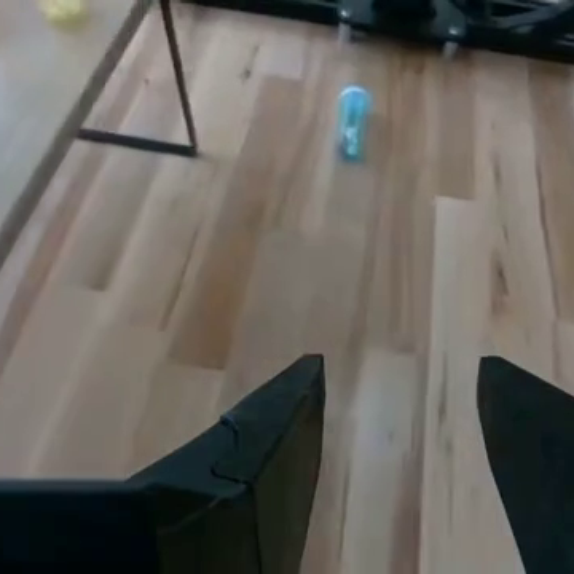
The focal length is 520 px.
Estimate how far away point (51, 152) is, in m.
0.224
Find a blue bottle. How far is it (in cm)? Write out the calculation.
Location: (354, 96)
Edges: (354, 86), (354, 161)
Size in the image = 161 - 86 = 75 px
Physical size ≈ 6.7 cm
Distance from the camera = focal length · physical size / size in the image = 520 · 6.7 / 75 = 46.5 cm
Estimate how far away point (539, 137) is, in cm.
46.9
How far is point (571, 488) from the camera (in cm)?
7.0
